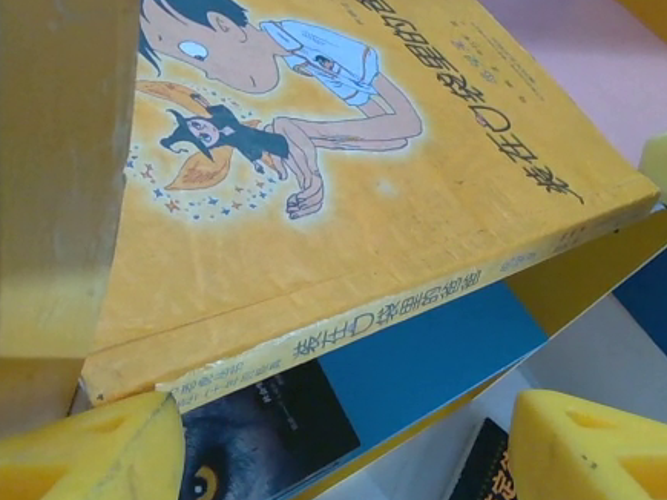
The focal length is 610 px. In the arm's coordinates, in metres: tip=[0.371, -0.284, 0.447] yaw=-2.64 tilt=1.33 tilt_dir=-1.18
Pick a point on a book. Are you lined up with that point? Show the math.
Book: pixel (354, 155)
Where the gripper would land if lowered straight down: (325, 445)
Gap right in the picture: about 0.005 m
Gap up in the picture: about 0.075 m
Picture right, in the arm's axes = (cos(yaw), sin(yaw)) = (cos(-2.64), sin(-2.64)) = (-0.877, -0.481)
Picture up, in the arm's axes = (-sin(yaw), cos(yaw)) = (0.481, -0.877)
Move = gap right * picture right + gap up * picture up = 0.005 * (-0.877, -0.481) + 0.075 * (0.481, -0.877) = (0.032, -0.068) m
New position = tip + move = (0.371, -0.284) + (0.032, -0.068) = (0.403, -0.352) m
Length of the move = sqrt(0.032^2 + (-0.068)^2) = 0.075 m
Lined up (within 0.02 m)? 0.075 >= 0.02, so no
